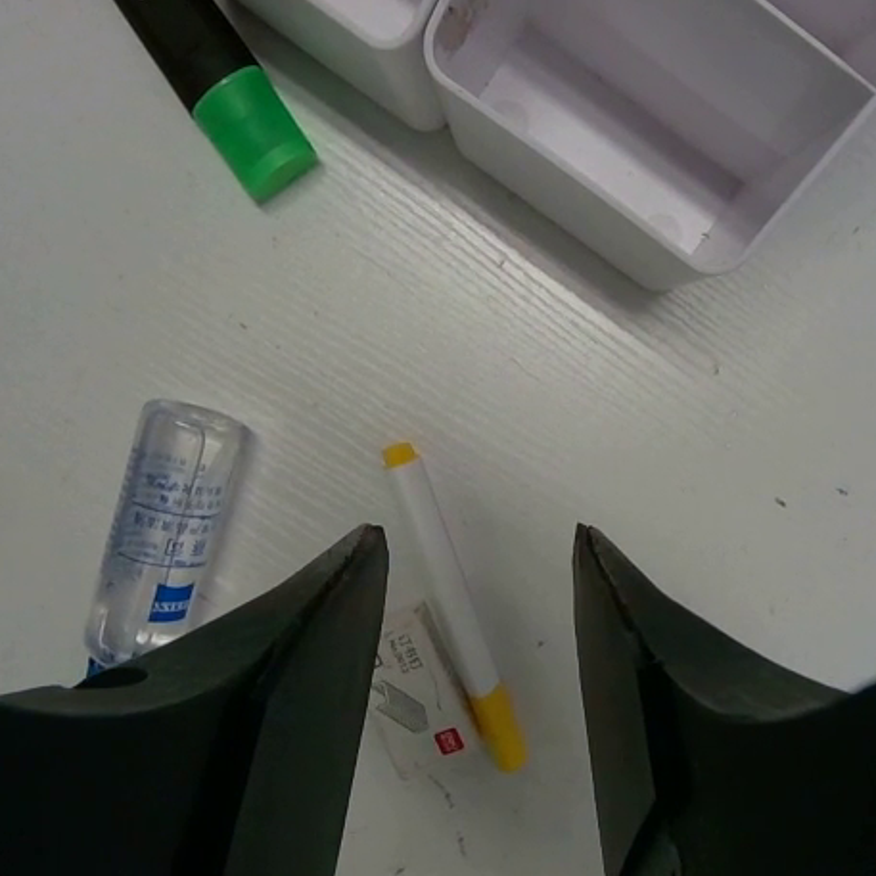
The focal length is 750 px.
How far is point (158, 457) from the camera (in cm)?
23.5
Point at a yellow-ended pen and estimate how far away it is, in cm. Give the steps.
Pixel: (491, 702)
Opposite edges: (394, 444), (515, 769)
Size in pixels = √((515 − 394)² + (769 − 444)²) = 347 px
Actual size ≈ 12.4 cm
Distance = focal length × actual size / size in pixels = 750 × 12.4 / 347 = 26.8 cm
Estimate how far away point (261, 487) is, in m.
0.264
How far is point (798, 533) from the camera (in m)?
0.264
